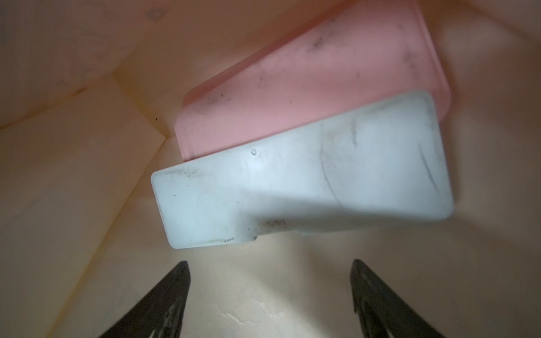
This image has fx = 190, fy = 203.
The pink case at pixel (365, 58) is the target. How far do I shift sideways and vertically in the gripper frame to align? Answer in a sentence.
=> The sideways and vertical offset from the gripper's axis to the pink case at pixel (365, 58) is 0.065m to the right and 0.091m up.
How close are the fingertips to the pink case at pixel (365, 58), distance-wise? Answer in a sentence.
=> Measured at the fingertips, my distance to the pink case is 0.139m.
